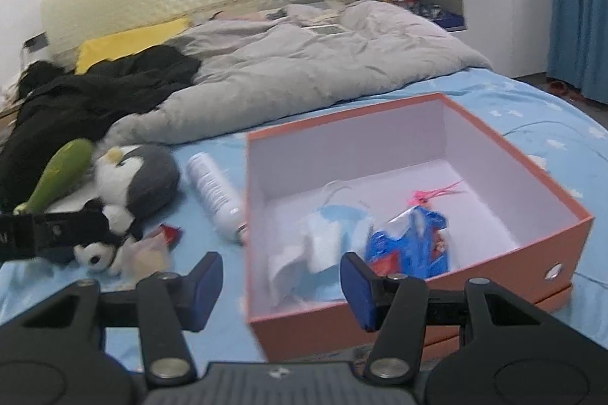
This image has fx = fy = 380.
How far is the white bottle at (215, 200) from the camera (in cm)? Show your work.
Physical size ≈ 5.7 cm
Endpoints: (203, 207), (237, 189)
Size in pixels = sqrt((237 - 203)^2 + (207 - 189)^2) = 38 px
Depth = focal length * physical size / size in pixels = 380 * 5.7 / 38 = 57.0 cm
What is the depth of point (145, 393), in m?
0.05
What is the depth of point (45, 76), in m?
1.71
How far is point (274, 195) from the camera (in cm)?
57.6
